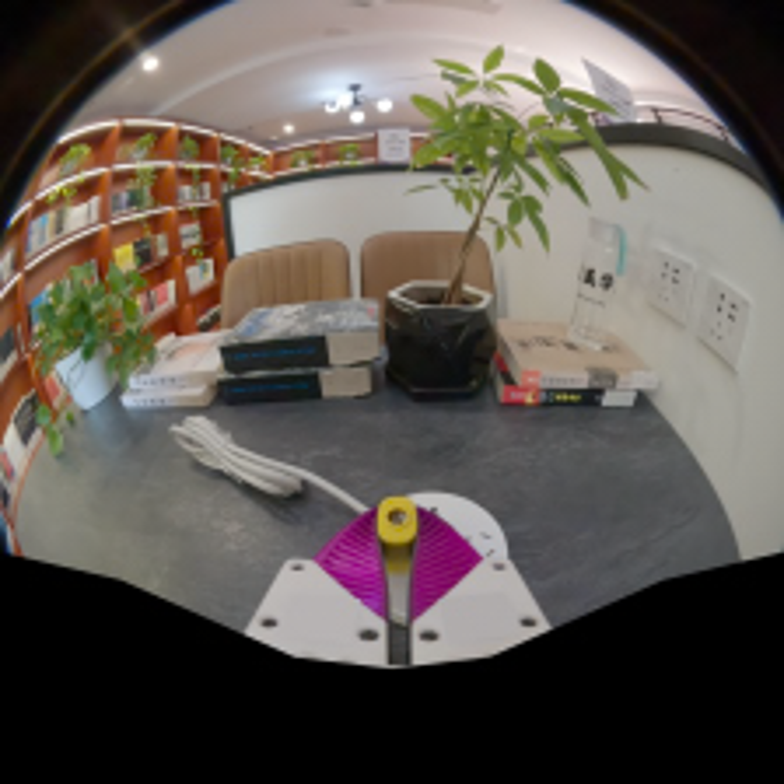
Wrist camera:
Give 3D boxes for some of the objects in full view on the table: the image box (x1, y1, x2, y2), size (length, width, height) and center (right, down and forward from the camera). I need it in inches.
- white coiled cable: [168, 416, 368, 514], [8.8, 1.4, 1.7], [-5.2, 2.8, 10.0] in

